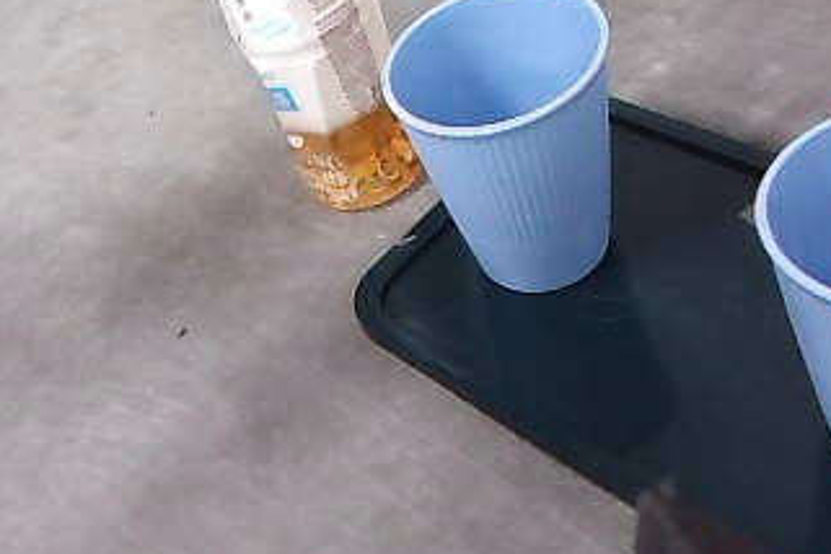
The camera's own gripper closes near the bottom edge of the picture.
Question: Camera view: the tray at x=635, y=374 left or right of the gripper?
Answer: right

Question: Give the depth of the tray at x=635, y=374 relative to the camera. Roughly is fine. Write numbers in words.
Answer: seventeen inches

